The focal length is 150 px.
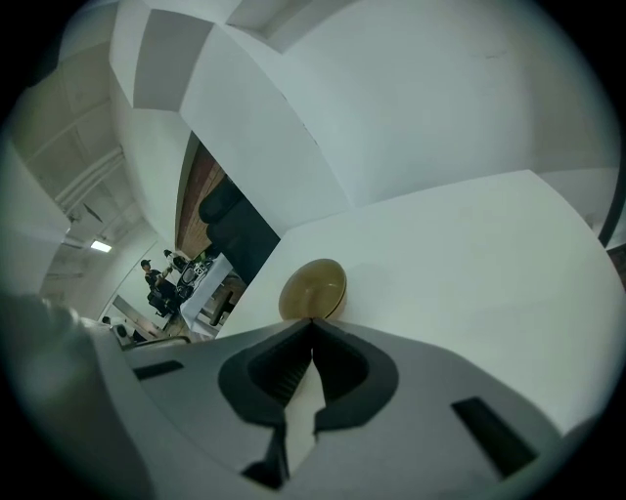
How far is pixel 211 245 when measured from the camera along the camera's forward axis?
4.407ft

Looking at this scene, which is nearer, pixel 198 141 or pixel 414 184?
pixel 414 184

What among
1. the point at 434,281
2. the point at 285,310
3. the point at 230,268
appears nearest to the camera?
the point at 434,281

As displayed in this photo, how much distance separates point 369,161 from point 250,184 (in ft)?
1.401

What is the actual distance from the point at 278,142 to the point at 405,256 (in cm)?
42.0

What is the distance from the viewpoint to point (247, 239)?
2.657 feet

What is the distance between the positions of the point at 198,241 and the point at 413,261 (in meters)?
2.797

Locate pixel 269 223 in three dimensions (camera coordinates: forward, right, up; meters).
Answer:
(0.653, -0.192, 0.116)

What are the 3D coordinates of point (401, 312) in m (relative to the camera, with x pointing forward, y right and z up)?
(0.163, 0.116, -0.082)

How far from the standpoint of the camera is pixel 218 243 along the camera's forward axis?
2.843ft

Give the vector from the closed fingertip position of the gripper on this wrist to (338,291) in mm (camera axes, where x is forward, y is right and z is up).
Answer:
(120, 51, -16)

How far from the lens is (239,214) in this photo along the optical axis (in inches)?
30.10

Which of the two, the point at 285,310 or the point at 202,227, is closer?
the point at 285,310

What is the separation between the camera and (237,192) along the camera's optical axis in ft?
2.330

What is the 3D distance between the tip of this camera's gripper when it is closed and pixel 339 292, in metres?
0.130

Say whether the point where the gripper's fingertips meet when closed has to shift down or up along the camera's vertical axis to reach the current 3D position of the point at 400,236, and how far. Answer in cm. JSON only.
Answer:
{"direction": "up", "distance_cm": 7.5}

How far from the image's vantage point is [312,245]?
0.402 metres

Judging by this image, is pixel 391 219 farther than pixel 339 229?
No

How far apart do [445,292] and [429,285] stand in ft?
0.075

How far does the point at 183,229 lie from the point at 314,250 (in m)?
2.769

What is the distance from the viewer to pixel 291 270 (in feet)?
1.230

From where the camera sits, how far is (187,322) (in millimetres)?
787

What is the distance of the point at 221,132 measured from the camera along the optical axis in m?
0.380

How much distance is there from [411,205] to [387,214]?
0.057m

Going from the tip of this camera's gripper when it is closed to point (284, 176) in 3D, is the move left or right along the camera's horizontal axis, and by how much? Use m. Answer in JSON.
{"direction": "left", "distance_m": 0.080}

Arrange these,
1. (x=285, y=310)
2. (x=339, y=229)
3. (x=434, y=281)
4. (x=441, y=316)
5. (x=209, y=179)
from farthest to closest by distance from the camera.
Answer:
(x=209, y=179), (x=339, y=229), (x=285, y=310), (x=434, y=281), (x=441, y=316)

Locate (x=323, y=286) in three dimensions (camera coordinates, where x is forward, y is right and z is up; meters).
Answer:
(0.253, 0.021, -0.067)
